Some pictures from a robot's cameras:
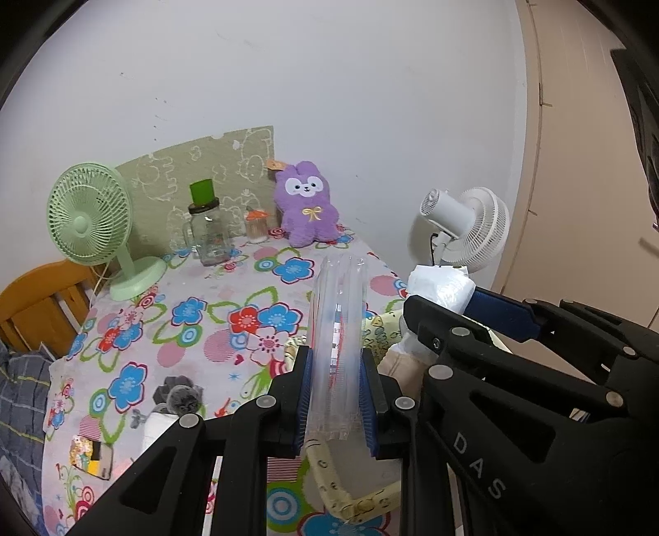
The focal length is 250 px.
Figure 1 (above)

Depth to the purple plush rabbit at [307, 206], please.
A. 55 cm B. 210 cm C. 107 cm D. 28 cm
A
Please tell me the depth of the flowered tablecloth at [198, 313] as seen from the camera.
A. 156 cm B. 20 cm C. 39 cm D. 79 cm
C
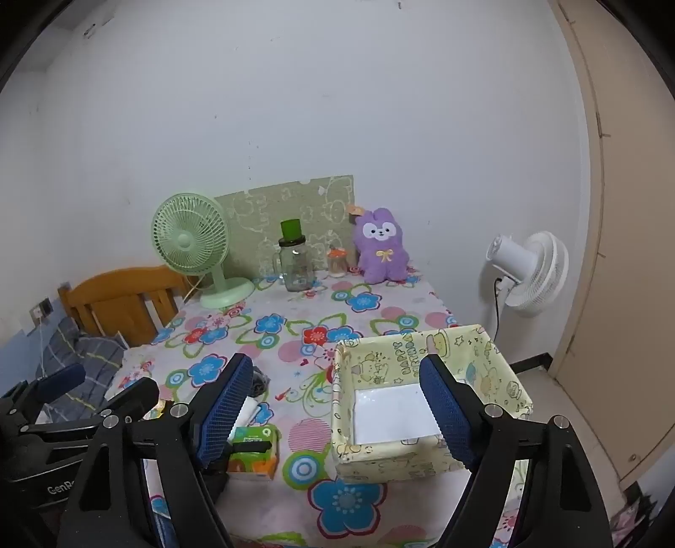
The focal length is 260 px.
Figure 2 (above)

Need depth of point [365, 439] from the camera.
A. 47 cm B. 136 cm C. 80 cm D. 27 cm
D
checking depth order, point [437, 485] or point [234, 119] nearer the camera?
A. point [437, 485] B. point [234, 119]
A
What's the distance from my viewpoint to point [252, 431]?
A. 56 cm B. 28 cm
B
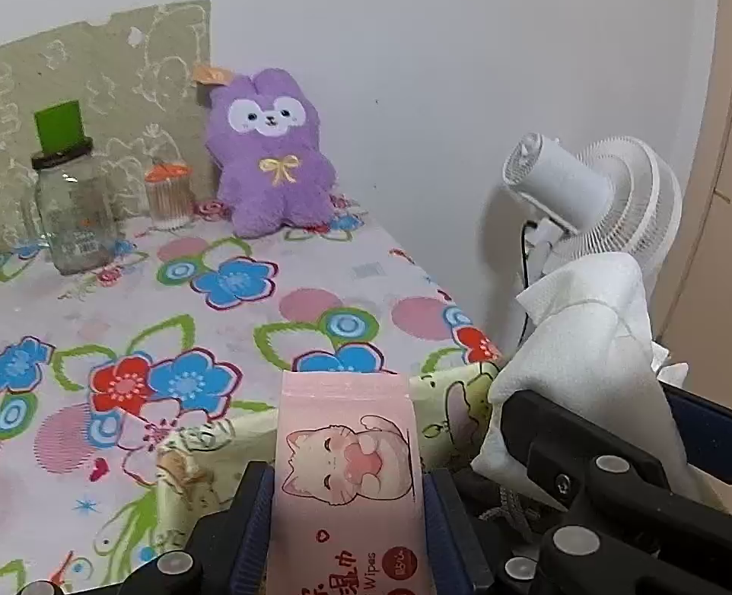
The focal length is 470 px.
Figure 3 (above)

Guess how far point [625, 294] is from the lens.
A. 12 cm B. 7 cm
A
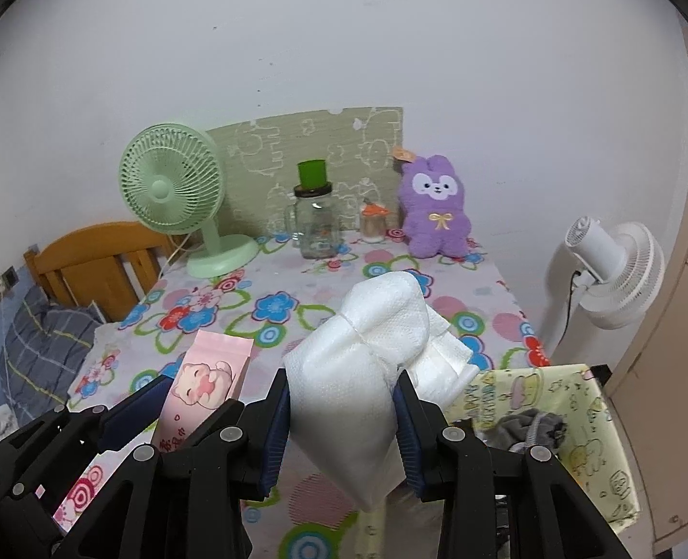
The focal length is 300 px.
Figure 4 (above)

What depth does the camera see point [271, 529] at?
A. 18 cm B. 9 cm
A
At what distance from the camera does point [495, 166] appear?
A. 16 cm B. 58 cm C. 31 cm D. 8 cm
B
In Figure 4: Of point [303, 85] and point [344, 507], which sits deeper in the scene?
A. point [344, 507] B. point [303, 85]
B
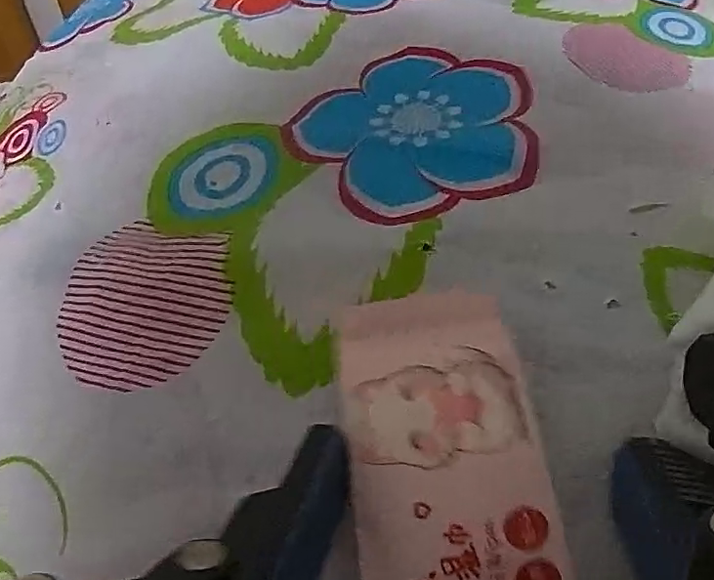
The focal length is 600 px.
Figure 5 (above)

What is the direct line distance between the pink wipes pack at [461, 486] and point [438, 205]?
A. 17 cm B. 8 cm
B
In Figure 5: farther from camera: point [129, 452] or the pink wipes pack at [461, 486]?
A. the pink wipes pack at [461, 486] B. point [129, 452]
B
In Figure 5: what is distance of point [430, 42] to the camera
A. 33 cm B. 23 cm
B
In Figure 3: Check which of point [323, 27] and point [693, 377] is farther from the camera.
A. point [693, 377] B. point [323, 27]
A
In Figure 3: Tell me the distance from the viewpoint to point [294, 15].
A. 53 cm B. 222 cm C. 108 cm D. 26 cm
A
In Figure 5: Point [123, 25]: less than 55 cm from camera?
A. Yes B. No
A
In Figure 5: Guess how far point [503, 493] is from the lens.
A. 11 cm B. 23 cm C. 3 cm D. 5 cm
A
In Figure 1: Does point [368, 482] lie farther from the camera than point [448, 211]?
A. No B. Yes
A
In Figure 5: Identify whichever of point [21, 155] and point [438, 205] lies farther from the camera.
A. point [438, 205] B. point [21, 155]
B
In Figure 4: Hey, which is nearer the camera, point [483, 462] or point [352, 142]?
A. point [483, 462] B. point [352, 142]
A
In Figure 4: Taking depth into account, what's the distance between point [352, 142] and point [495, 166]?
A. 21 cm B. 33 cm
B
